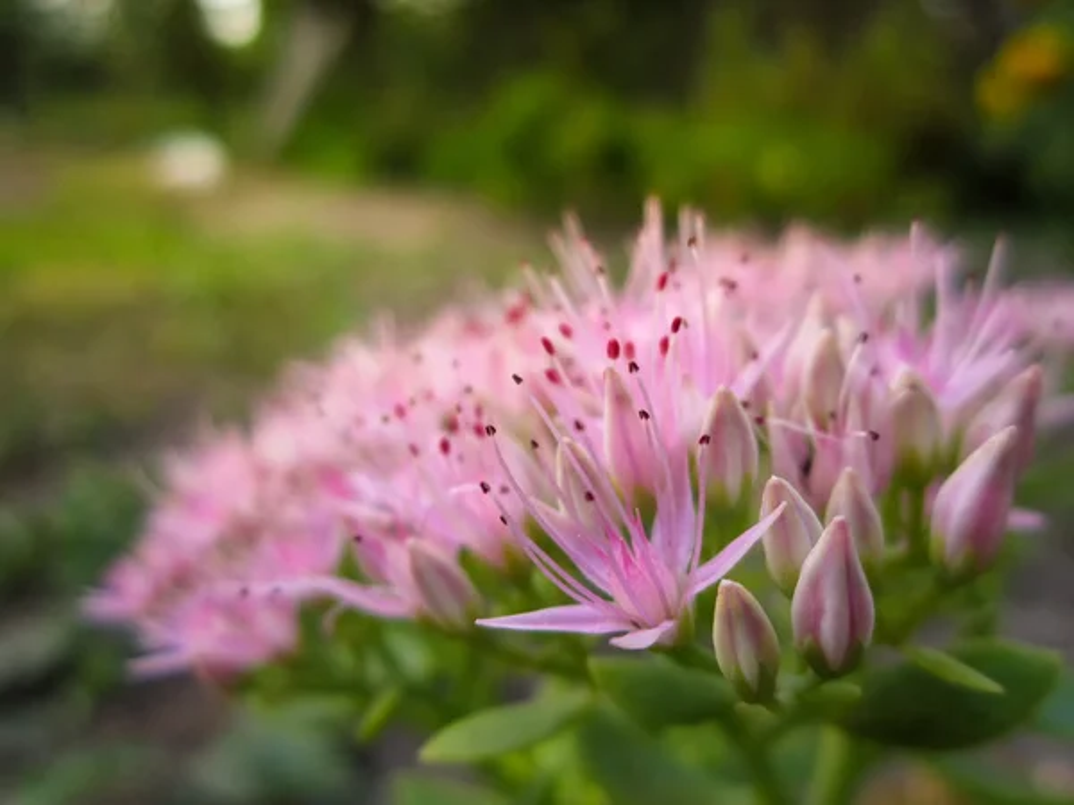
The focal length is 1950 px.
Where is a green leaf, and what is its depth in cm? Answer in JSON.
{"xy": [953, 703], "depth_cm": 8.2}
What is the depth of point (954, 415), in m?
0.08
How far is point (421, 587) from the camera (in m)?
0.08
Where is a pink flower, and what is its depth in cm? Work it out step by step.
Location: (622, 548)
Opposite edges: (478, 623), (779, 508)
Size in pixels = sqrt((779 - 478)**2 + (623 - 508)**2) = 322 px
Physical size ~ 1.2 cm
Depth = focal length * physical size / size in pixels = 1950 * 1.2 / 322 = 7.3 cm
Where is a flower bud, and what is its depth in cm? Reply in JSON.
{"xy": [833, 603], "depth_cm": 7.1}
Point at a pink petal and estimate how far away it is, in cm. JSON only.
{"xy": [561, 621], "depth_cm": 7.2}
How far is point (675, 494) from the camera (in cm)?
7.5
